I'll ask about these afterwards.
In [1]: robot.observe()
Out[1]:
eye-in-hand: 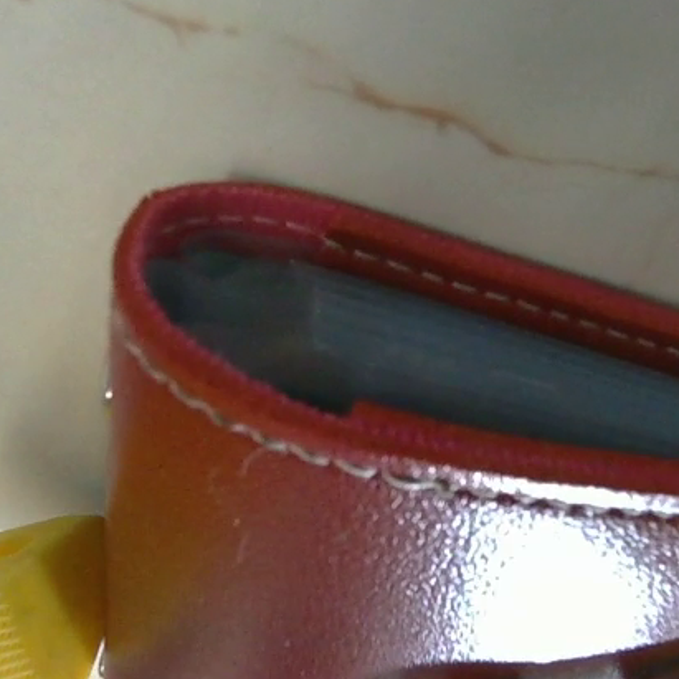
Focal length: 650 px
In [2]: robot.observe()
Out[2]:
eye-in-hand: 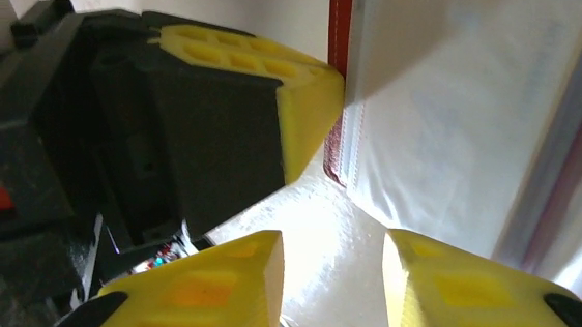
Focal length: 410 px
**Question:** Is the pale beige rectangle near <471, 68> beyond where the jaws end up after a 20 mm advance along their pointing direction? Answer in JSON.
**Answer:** {"estimate": true}

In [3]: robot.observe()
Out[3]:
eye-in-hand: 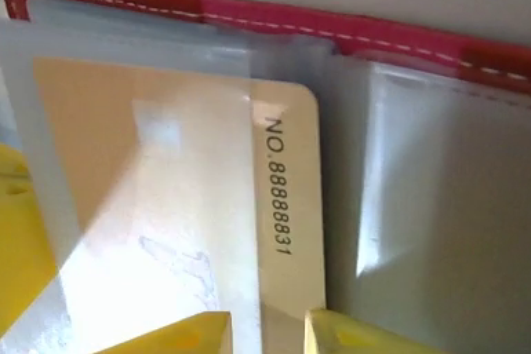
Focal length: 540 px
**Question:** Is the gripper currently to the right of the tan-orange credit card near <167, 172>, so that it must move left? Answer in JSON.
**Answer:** {"estimate": true}

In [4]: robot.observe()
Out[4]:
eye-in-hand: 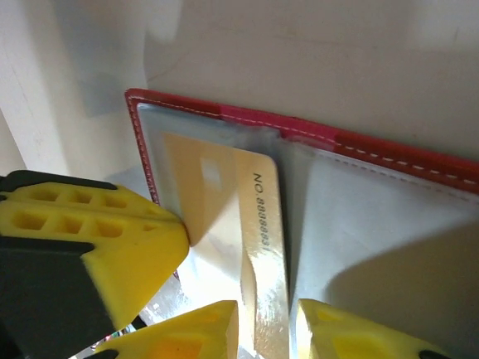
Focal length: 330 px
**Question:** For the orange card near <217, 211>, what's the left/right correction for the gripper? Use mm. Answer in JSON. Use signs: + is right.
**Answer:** {"right_mm": -17}

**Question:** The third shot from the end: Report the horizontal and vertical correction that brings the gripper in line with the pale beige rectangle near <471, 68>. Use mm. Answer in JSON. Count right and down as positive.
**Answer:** {"right_mm": 36, "down_mm": -33}

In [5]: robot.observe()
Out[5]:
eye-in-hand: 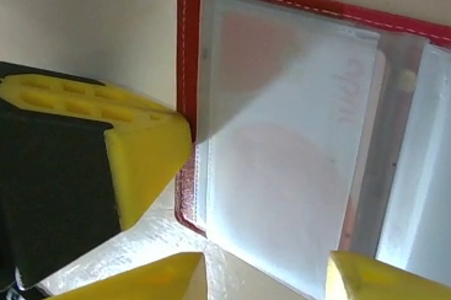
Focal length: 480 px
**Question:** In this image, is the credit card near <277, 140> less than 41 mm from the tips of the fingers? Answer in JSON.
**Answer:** {"estimate": false}

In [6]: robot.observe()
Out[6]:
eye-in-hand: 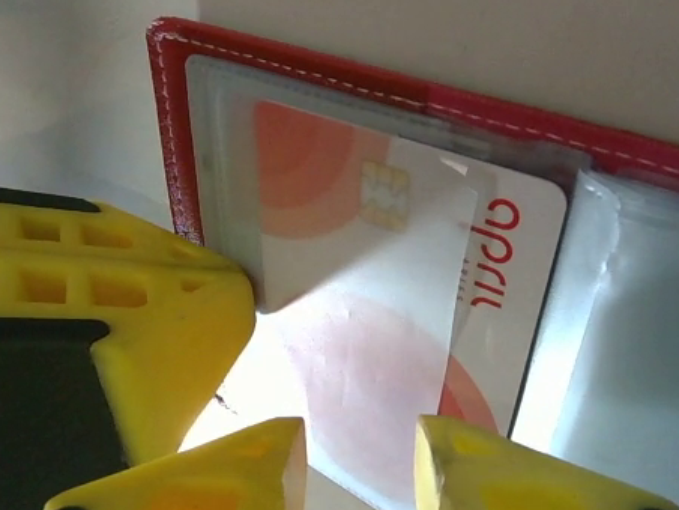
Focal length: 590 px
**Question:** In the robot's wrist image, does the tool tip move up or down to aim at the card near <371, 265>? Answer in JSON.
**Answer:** {"estimate": "up"}

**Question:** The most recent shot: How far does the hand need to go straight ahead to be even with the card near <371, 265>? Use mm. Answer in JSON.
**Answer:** {"estimate_mm": 24}

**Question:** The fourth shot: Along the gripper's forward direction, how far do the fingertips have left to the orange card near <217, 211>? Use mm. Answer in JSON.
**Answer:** {"estimate_mm": 24}

